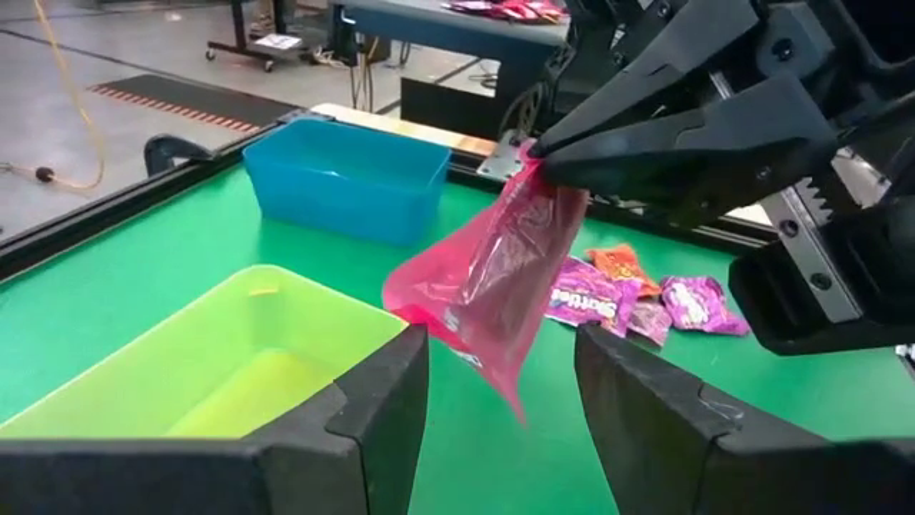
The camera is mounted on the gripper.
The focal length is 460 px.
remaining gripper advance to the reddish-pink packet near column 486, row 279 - 0.8 inches
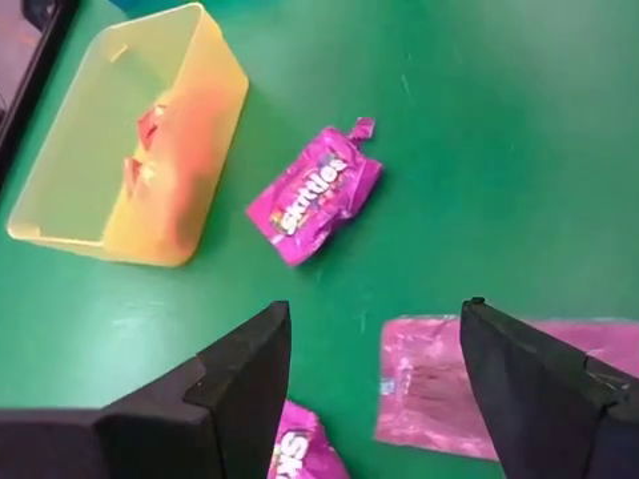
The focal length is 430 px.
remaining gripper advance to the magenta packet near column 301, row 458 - 2.5 inches
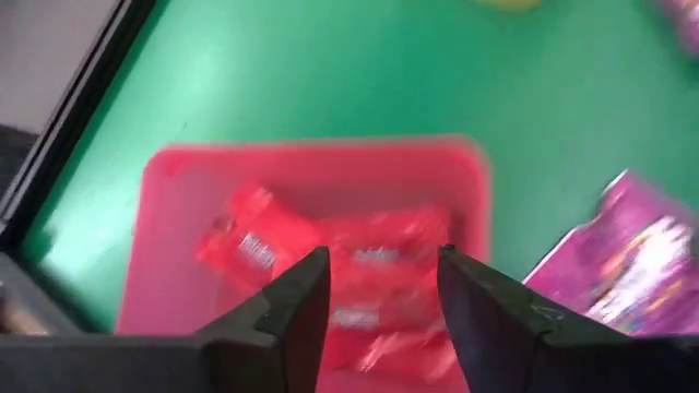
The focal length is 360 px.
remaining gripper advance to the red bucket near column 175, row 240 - 3.7 inches
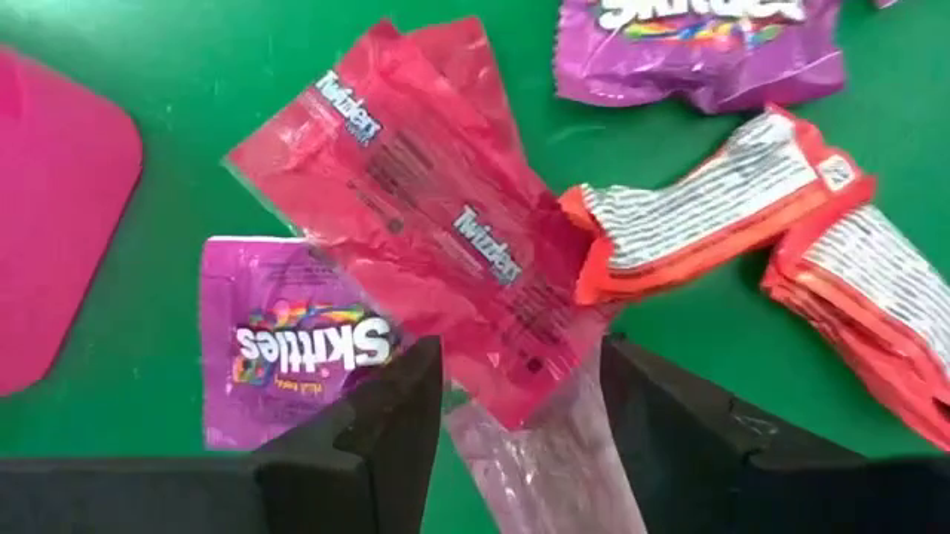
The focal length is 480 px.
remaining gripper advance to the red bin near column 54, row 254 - 1.8 inches
